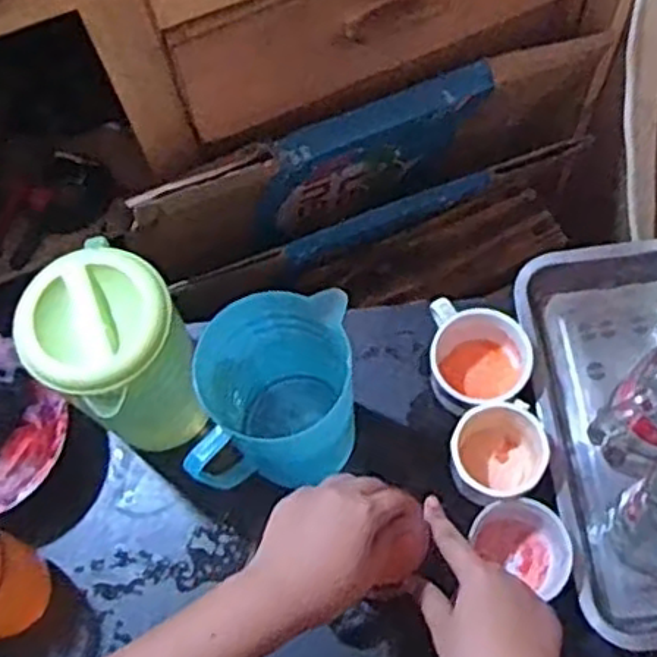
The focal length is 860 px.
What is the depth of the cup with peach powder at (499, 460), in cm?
71.7
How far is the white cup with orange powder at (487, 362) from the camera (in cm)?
75.2
